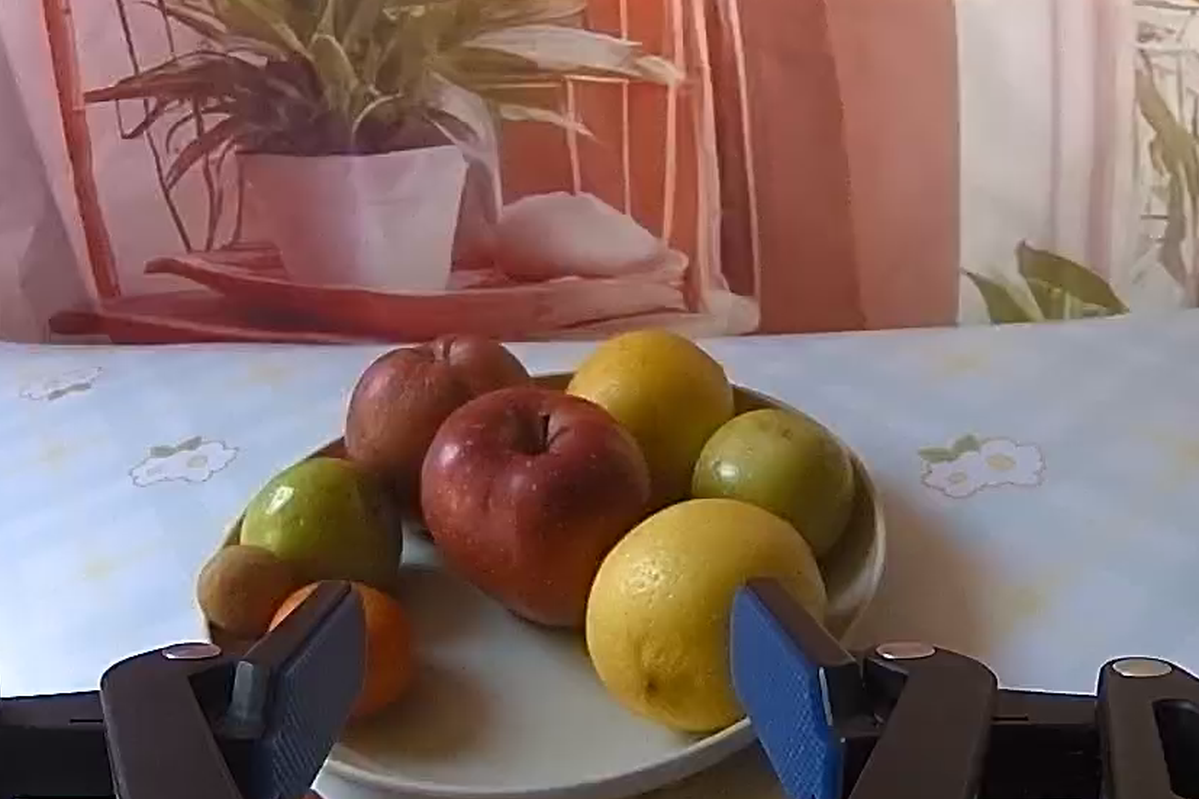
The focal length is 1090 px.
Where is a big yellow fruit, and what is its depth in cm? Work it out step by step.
Location: (664, 586)
Opposite edges: (622, 702), (769, 512)
Size in the image = √((769 − 622)² + (702 − 512)²) = 240 px
True size ≈ 5.6 cm
Distance from the camera = focal length × true size ÷ size in the image = 1090 × 5.6 ÷ 240 = 25.4 cm
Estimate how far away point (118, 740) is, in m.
0.08
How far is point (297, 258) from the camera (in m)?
0.63
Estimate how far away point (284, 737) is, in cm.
9.9
